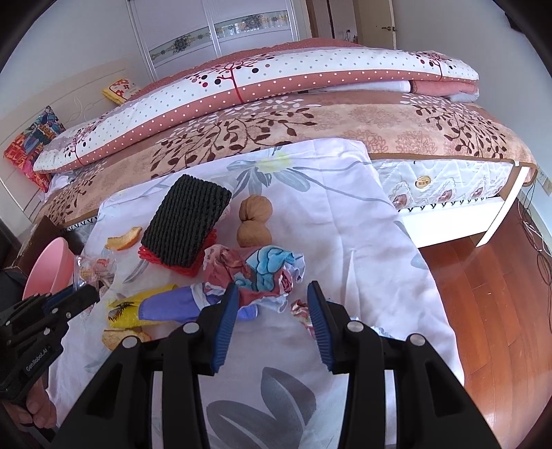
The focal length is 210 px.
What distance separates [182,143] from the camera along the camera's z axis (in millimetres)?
402

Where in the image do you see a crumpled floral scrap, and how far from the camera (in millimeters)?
[255,273], 152 millimeters

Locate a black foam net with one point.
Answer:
(186, 225)

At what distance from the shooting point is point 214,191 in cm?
20.7

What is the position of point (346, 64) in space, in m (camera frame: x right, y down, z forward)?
(0.178, -0.421, 0.378)

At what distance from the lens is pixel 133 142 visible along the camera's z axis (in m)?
0.490

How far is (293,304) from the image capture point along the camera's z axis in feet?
0.538

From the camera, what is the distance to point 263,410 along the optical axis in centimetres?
11.8

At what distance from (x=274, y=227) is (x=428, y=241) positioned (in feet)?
1.857

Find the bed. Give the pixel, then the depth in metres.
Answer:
[311, 114], 0.377 metres

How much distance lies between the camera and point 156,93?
43.8 cm

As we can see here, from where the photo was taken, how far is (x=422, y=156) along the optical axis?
0.316 m

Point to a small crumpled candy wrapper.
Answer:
(300, 309)

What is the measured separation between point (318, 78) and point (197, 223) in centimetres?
46.6

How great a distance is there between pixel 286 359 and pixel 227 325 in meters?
0.081

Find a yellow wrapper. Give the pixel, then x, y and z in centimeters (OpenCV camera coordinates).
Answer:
[128, 311], at (-14.7, 7.7, 16.6)

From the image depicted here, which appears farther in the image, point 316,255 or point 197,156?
point 197,156

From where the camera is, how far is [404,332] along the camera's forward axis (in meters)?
0.130

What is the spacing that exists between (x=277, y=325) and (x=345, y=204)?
0.151m

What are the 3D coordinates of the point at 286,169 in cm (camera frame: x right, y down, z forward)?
(1.6, -8.9, 28.0)

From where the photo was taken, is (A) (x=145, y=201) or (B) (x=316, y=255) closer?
(B) (x=316, y=255)

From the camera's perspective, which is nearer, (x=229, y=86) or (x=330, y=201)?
(x=330, y=201)
